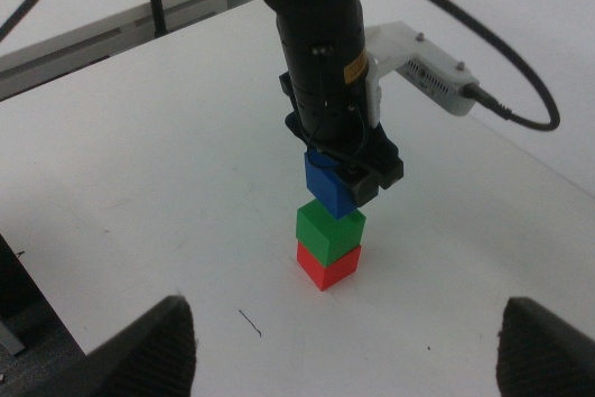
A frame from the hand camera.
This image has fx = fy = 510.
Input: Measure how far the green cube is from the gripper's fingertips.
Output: 36.8cm
